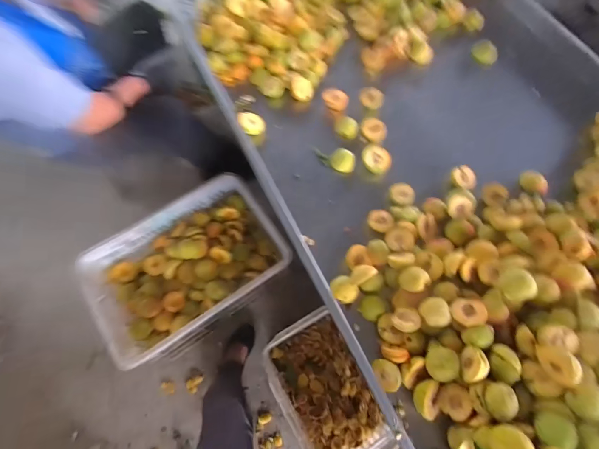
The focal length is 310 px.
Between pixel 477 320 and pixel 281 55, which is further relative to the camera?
pixel 281 55

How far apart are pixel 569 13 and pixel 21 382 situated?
2418mm

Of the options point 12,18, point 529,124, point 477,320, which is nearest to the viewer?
point 477,320

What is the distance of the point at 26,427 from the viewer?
977mm

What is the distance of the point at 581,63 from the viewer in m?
0.833

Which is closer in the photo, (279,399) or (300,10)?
(279,399)

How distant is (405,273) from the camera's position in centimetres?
68.0

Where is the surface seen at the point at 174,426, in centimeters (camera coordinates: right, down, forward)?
(-38.5, 62.5, 95.3)

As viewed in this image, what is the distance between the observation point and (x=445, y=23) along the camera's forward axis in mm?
1074

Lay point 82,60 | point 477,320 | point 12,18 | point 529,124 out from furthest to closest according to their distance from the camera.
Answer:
point 529,124
point 82,60
point 12,18
point 477,320

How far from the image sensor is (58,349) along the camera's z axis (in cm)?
105.8

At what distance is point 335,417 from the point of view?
81.8 cm

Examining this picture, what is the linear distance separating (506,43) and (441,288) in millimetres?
917

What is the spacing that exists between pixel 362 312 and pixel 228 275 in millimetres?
409

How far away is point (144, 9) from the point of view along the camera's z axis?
3.601ft

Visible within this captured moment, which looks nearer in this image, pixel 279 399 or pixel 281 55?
pixel 279 399

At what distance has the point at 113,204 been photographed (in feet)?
3.520

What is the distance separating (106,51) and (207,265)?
2.827ft

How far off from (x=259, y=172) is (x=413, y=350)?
21.11 inches

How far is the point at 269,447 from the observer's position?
3.086 feet

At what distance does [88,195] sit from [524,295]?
1244mm

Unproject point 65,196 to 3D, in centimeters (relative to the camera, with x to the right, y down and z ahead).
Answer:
(-76.2, -9.2, 100.4)

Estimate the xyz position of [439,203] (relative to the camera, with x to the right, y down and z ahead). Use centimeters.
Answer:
(34.7, -5.2, 76.3)
